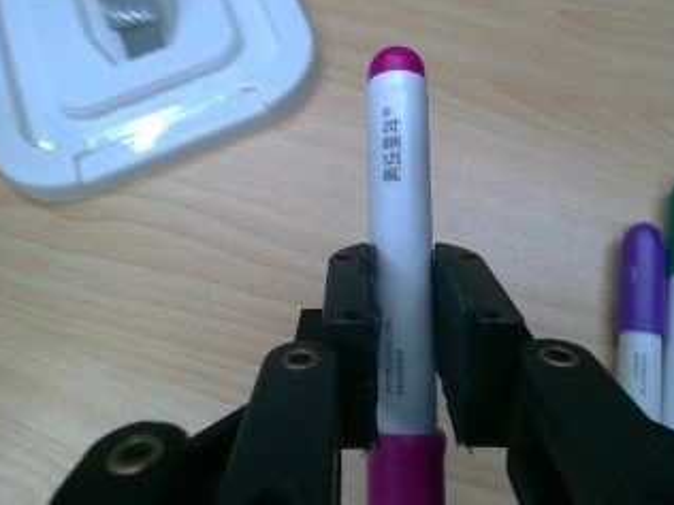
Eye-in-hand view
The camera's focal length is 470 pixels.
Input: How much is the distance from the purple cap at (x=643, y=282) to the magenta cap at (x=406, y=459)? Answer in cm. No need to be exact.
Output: Roughly 14cm in a straight line.
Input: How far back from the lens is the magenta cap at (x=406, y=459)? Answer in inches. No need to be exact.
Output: Looks like 4in.
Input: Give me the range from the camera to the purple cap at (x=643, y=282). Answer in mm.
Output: It's roughly 178mm from the lens.
